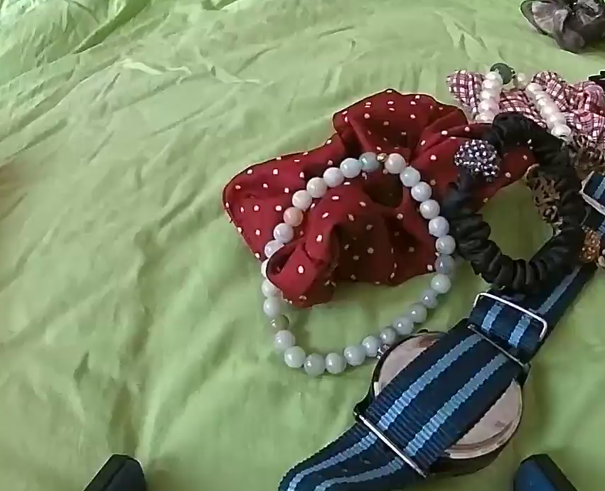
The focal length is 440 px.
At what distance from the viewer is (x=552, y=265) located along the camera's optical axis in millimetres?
121

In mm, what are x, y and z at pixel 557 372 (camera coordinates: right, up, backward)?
(70, -32, -101)

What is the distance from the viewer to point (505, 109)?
0.180 m

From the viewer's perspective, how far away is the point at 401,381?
93mm

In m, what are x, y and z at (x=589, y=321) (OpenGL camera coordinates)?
(0.087, -0.019, -0.111)

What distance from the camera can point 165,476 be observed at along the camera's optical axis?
0.298 ft

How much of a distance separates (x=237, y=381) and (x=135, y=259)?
63 millimetres

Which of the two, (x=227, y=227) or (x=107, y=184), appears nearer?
(x=227, y=227)

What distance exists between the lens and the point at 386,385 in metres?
0.095

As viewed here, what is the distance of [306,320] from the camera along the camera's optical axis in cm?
12.1

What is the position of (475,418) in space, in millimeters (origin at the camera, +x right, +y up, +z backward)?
(38, -37, -86)

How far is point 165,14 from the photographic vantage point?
407 mm

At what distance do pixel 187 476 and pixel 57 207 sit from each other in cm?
14.3

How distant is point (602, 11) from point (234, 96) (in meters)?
0.308

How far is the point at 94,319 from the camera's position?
0.129 meters

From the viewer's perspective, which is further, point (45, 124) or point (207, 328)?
point (45, 124)

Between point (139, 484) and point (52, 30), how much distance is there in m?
0.470

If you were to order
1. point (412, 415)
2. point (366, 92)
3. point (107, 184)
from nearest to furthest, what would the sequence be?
point (412, 415) → point (107, 184) → point (366, 92)

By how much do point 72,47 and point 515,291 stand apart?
46.2cm

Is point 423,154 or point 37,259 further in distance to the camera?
point 37,259

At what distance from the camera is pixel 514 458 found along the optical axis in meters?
0.086

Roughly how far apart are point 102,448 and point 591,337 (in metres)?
0.142

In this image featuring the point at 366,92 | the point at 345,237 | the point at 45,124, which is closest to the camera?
the point at 345,237
